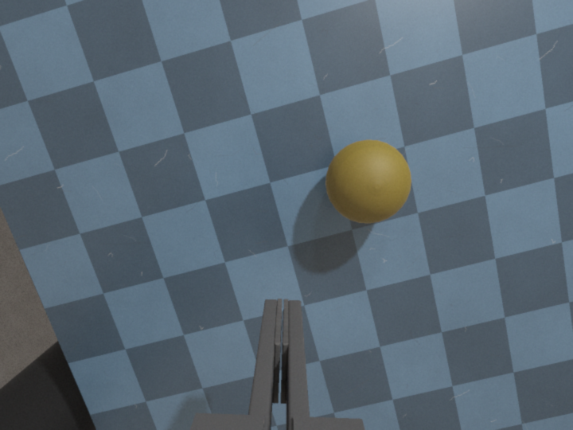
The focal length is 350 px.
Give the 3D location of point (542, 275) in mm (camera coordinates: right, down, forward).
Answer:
(155, 36, 211)

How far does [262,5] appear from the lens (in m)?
0.184

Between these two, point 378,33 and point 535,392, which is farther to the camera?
point 535,392

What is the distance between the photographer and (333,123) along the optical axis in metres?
0.195

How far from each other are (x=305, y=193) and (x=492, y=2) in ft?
0.458

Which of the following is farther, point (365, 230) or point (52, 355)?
point (52, 355)

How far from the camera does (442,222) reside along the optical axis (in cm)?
20.5

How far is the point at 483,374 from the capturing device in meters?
0.225

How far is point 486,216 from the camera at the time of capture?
0.671 feet

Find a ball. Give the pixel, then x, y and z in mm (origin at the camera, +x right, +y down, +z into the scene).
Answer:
[368, 181], at (38, -15, 159)

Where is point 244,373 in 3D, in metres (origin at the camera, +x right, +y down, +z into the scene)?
(-0.027, 0.103, 0.226)

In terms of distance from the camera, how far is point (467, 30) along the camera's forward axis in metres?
0.185

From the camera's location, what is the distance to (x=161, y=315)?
8.61 inches

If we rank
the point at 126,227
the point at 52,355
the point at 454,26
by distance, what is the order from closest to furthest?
the point at 454,26
the point at 126,227
the point at 52,355

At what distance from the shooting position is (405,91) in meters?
0.192

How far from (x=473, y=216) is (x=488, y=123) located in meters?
0.053

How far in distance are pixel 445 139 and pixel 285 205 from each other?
9.8cm

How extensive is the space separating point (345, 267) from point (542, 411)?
166 mm
